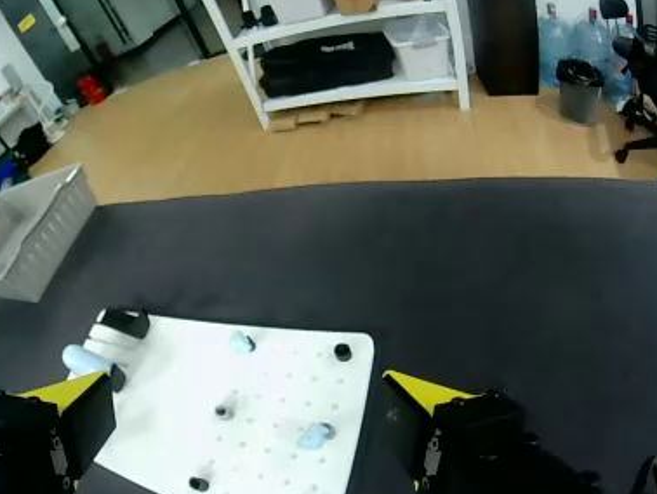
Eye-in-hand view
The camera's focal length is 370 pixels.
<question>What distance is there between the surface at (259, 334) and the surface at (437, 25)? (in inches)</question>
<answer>75.6</answer>
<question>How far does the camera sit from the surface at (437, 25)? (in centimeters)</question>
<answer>162.4</answer>
